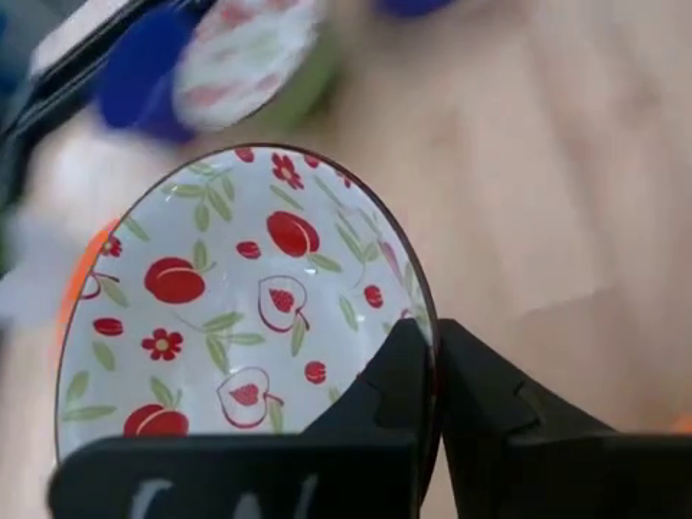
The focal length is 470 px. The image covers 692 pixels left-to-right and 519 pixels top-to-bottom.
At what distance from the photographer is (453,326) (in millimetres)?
98

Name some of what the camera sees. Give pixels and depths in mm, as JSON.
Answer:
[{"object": "white fruit-patterned bowl", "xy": [234, 294], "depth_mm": 147}]

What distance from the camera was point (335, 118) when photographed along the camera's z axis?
13.10 inches

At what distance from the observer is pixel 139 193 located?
0.44m

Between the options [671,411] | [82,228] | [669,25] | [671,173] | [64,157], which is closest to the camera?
[671,411]

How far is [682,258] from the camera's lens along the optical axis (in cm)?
18.7

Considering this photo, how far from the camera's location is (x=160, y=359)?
0.476 feet

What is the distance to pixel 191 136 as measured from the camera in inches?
15.74

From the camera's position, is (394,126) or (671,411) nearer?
(671,411)

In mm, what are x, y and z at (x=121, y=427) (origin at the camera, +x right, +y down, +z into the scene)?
(-63, 47, 136)

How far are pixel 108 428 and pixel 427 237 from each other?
0.588ft

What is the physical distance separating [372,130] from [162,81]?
0.24 m

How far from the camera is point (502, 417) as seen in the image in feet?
0.20

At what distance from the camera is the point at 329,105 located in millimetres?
340

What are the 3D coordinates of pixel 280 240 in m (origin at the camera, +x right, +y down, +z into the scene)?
(-0.019, -0.006, 0.139)

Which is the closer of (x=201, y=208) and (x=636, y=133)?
(x=201, y=208)

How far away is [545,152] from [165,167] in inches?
13.08

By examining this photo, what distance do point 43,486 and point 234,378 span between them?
351 mm
